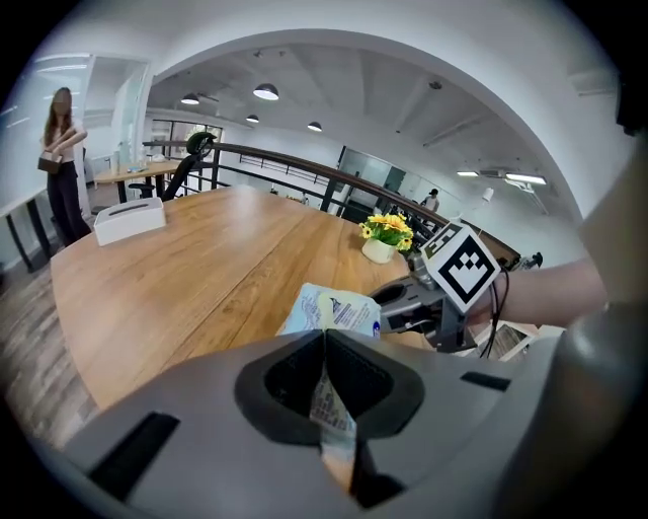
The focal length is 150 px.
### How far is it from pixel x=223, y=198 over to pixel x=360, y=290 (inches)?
27.3 in

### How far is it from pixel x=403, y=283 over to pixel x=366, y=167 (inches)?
253.8 in

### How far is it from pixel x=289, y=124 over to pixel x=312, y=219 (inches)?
250.5 in

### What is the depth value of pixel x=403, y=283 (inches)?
7.9 in

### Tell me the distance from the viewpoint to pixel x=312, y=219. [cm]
68.4 cm

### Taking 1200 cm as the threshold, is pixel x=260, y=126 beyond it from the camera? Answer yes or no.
no

